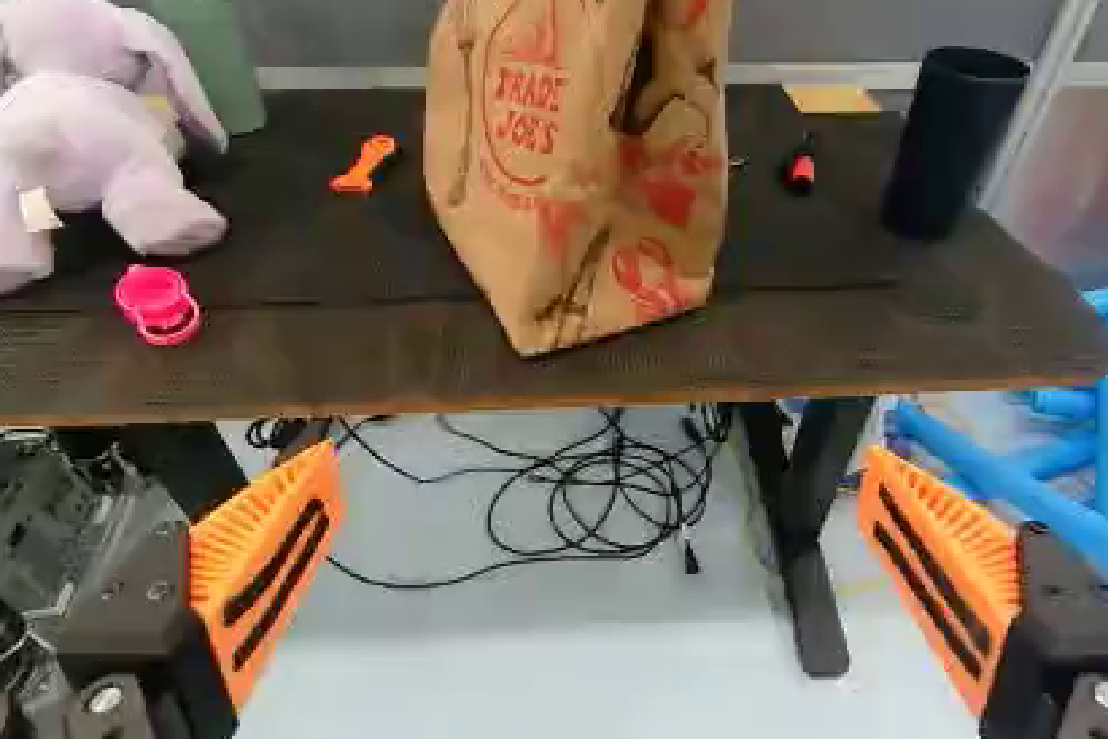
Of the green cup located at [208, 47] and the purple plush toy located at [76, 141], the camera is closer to the purple plush toy.
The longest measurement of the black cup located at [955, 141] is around 18.0 centimeters.
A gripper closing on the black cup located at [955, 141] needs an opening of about 7.8 centimeters.
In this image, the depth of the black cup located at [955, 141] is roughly 58.1 centimeters.
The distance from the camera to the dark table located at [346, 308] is 56.7 centimeters.
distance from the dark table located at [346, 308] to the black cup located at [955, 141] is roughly 56.9 centimeters
